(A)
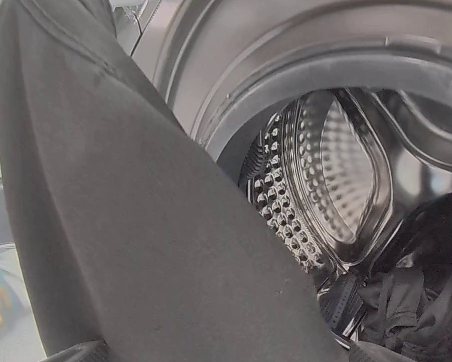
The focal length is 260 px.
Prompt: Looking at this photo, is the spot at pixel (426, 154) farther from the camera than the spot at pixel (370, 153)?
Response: no

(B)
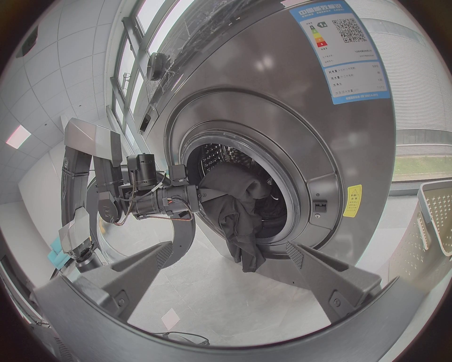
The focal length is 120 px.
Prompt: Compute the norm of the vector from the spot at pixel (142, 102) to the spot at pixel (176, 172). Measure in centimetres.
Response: approx. 24.3 centimeters

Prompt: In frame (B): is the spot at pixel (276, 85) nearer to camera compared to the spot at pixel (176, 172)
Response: yes

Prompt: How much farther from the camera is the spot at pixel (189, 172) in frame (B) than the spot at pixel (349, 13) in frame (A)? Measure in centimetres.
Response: 24.2 centimeters

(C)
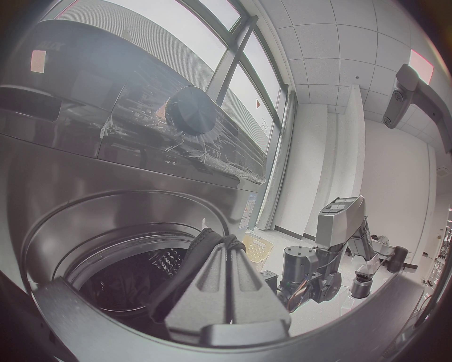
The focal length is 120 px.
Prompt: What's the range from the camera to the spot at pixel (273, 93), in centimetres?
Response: approx. 177.4 centimeters

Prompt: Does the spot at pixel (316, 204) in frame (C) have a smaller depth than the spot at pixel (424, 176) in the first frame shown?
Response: no

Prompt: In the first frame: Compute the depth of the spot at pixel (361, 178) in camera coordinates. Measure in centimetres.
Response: approx. 41.4 centimeters

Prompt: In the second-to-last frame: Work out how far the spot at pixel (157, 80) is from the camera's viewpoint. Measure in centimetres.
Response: approx. 17.6 centimeters

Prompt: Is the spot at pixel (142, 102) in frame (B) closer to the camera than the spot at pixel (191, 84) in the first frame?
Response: no

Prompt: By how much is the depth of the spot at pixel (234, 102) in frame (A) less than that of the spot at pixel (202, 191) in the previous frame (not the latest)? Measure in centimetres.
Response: 6.8 centimeters

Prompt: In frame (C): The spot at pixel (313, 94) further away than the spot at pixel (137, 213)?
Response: yes

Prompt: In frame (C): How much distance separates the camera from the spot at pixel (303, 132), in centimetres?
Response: approx. 211.8 centimeters

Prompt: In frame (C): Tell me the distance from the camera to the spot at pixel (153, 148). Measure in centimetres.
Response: approx. 10.8 centimeters

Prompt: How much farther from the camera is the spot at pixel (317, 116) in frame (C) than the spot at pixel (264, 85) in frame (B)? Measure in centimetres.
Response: 186.8 centimeters

